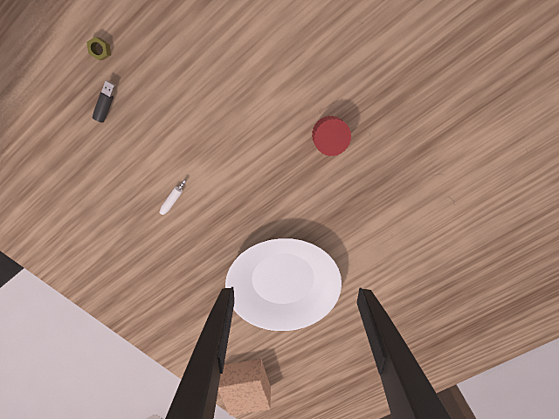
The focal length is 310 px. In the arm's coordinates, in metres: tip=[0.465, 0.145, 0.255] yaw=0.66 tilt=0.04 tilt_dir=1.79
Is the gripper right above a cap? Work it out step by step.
Cap: at (331, 135)
Going straight down, the gripper lands at: (281, 160)
Error right in the image ≈ 0.048 m
Error up in the image ≈ 0.031 m
Image right, in the arm's axes = (cos(yaw), sin(yaw)) = (cos(0.66), sin(0.66)) = (0.790, 0.613)
Image up, in the arm's axes = (-sin(yaw), cos(yaw)) = (-0.613, 0.790)
Move = error right × image right + error up × image up = 0.048 × (0.790, 0.613) + 0.031 × (-0.613, 0.790) = (0.019, 0.054) m
New position = tip + move = (0.465, 0.145) + (0.019, 0.054) = (0.484, 0.199) m
Length of the move = √(0.019² + 0.054²) = 0.057 m
Lined up (within 0.02 m)? 0.057 ≥ 0.02, so no
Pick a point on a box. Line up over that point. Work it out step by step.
Box: at (244, 388)
Going straight down, the gripper lands at: (281, 160)
Error right in the image ≈ -0.047 m
Error up in the image ≈ -0.321 m
Image right, in the arm's axes = (cos(yaw), sin(yaw)) = (cos(0.66), sin(0.66)) = (0.790, 0.613)
Image up, in the arm's axes = (-sin(yaw), cos(yaw)) = (-0.613, 0.790)
Move = error right × image right + error up × image up = -0.047 × (0.790, 0.613) + (-0.321) × (-0.613, 0.790) = (0.160, -0.282) m
New position = tip + move = (0.465, 0.145) + (0.160, -0.282) = (0.625, -0.137) m
Length of the move = √(0.160² + (-0.282)²) = 0.324 m
Lined up already (within 0.02 m)? 0.324 ≥ 0.02, so no
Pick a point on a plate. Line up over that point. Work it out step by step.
Plate: at (284, 285)
Going straight down, the gripper lands at: (281, 160)
Error right in the image ≈ 0.006 m
Error up in the image ≈ -0.165 m
Image right, in the arm's axes = (cos(yaw), sin(yaw)) = (cos(0.66), sin(0.66)) = (0.790, 0.613)
Image up, in the arm's axes = (-sin(yaw), cos(yaw)) = (-0.613, 0.790)
Move = error right × image right + error up × image up = 0.006 × (0.790, 0.613) + (-0.165) × (-0.613, 0.790) = (0.106, -0.127) m
New position = tip + move = (0.465, 0.145) + (0.106, -0.127) = (0.571, 0.018) m
Length of the move = √(0.106² + (-0.127)²) = 0.165 m
Lined up already (within 0.02 m)? 0.165 ≥ 0.02, so no
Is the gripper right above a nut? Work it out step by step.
Nut: at (93, 49)
Going straight down, the gripper lands at: (281, 160)
Error right in the image ≈ -0.172 m
Error up in the image ≈ 0.103 m
Image right, in the arm's axes = (cos(yaw), sin(yaw)) = (cos(0.66), sin(0.66)) = (0.790, 0.613)
Image up, in the arm's axes = (-sin(yaw), cos(yaw)) = (-0.613, 0.790)
Move = error right × image right + error up × image up = -0.172 × (0.790, 0.613) + 0.103 × (-0.613, 0.790) = (-0.199, -0.024) m
New position = tip + move = (0.465, 0.145) + (-0.199, -0.024) = (0.266, 0.121) m
Length of the move = √((-0.199)² + (-0.024)²) = 0.200 m
Lined up (within 0.02 m)? 0.200 ≥ 0.02, so no
